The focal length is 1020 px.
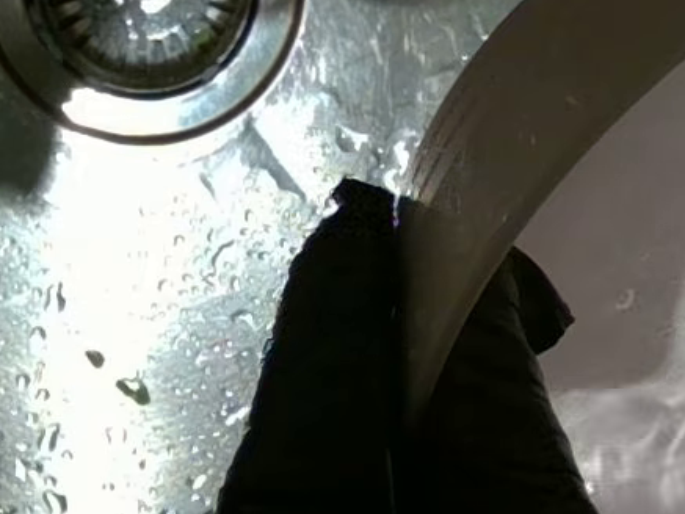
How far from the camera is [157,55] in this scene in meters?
0.384

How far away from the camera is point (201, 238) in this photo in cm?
41.2

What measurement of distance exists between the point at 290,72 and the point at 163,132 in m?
0.054

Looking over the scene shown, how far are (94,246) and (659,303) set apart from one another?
0.900 ft

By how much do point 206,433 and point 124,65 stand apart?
163 millimetres

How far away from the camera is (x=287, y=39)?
0.389 meters

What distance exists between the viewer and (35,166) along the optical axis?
1.277 ft

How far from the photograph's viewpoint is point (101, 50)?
38.0cm

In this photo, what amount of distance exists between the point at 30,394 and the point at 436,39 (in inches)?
8.69

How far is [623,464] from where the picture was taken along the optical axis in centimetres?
18.6

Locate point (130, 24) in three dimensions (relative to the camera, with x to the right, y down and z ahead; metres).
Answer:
(-0.079, -0.086, 0.379)

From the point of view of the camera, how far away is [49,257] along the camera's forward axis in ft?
1.324

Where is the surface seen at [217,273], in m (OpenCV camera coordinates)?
(-0.053, 0.007, 0.419)

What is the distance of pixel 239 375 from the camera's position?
437mm

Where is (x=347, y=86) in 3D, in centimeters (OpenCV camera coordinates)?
(0.1, -6.6, 40.0)

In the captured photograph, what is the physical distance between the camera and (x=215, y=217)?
410 mm

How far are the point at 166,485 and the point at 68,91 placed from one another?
0.588ft

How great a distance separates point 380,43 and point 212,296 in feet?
0.401
